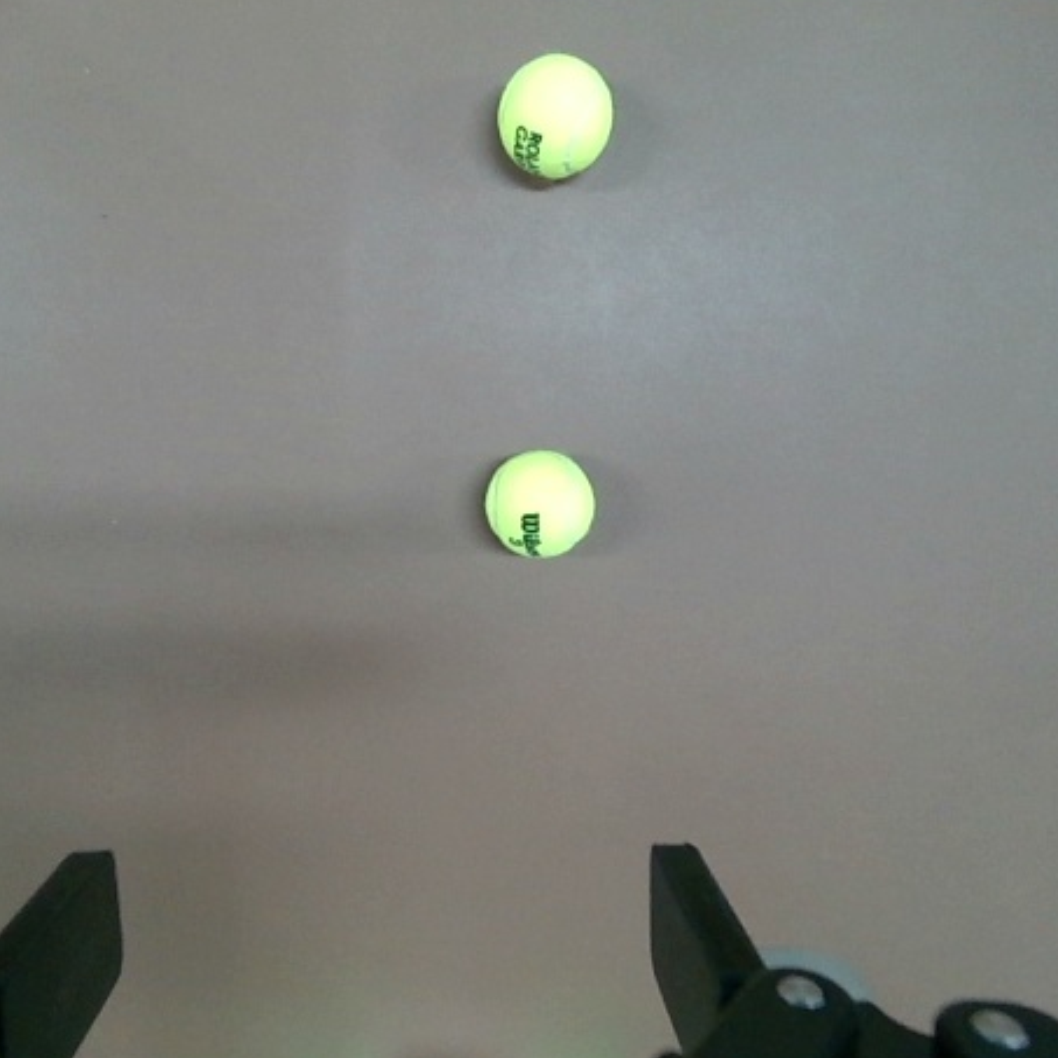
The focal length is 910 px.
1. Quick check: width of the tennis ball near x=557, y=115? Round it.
7cm
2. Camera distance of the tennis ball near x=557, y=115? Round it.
It's roughly 51cm from the lens.
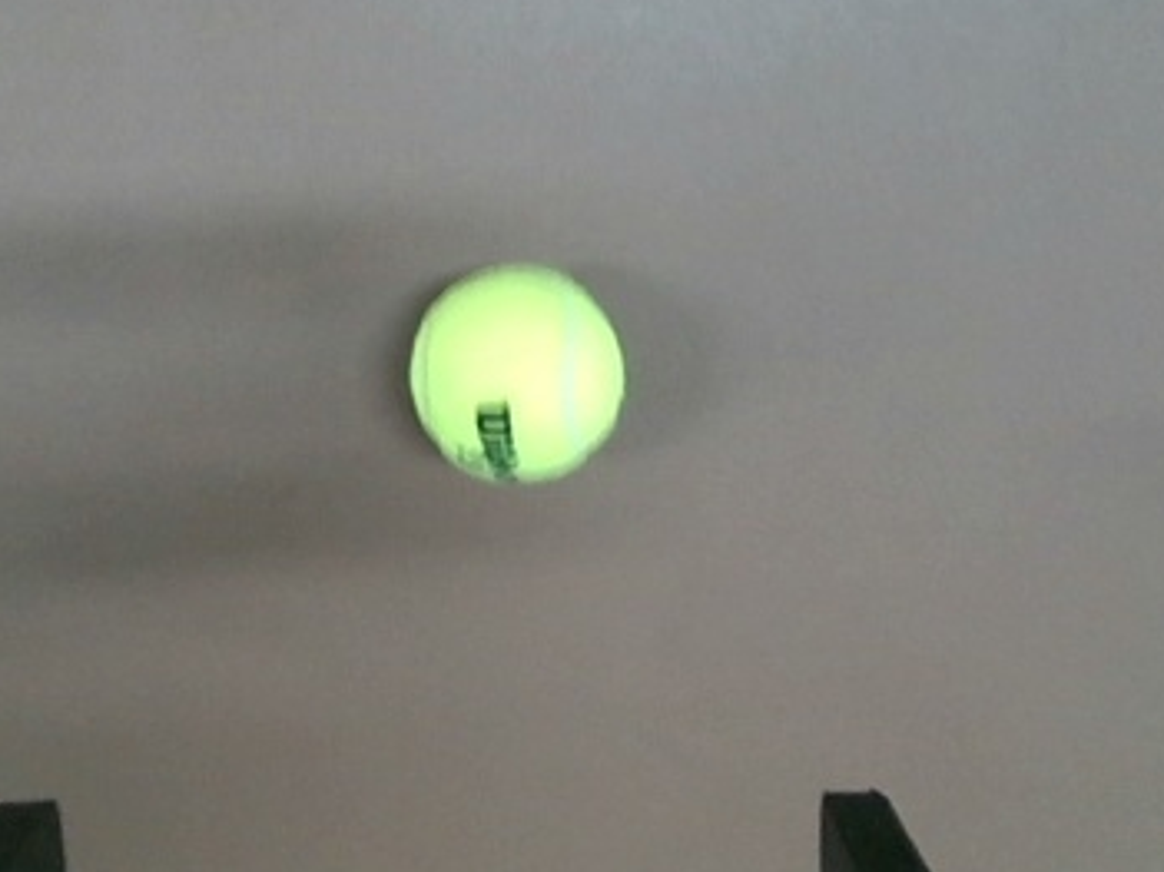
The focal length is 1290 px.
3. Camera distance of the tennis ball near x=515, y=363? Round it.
It's roughly 39cm from the lens.
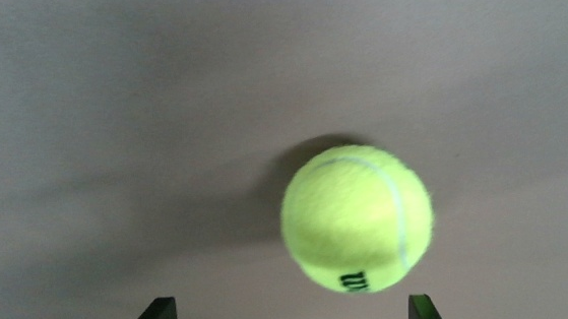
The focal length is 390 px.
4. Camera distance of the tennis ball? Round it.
It's roughly 16cm from the lens.
